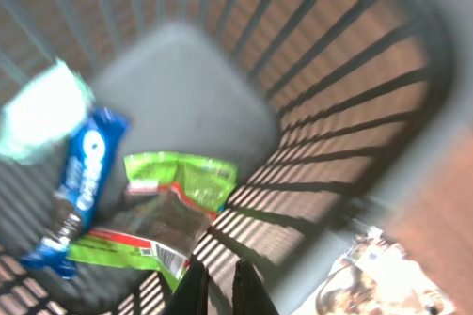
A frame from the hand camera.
Prompt: With x set to the green packet at (174, 179)'s center column, would img[:, x:] contain the pale packet at (39, 112)'s center?
Response: no

Prompt: An arm moving in from the image's right side grabs the first object it reaches horizontally. Which is it, the blue cookie pack at (81, 188) or the green packet at (174, 179)?
Response: the green packet

Prompt: Is the blue cookie pack at (81, 188) neither right of the centre nor in the exact middle of the photo?
Response: yes

Prompt: Which of the pale packet at (39, 112) or the blue cookie pack at (81, 188) survives longer if the picture is cropped downward from its top?
Response: the blue cookie pack

Prompt: With scissors working up from the picture's bottom, which of the blue cookie pack at (81, 188) or the pale packet at (39, 112) do they reach first?
Response: the blue cookie pack

